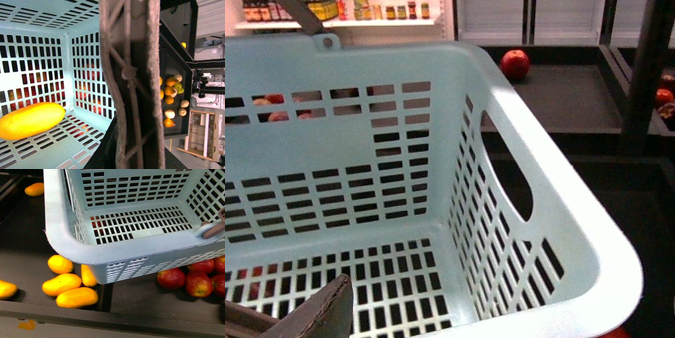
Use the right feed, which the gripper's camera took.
Right or left: which way to slide the gripper toward the basket at column 580, row 257? Tell me briefly.
Compared with the jaws, the basket at column 580, row 257 is off to the right.
Would the hand remain short of the basket at column 580, row 257 following a 2 in forward move along its axis?
yes
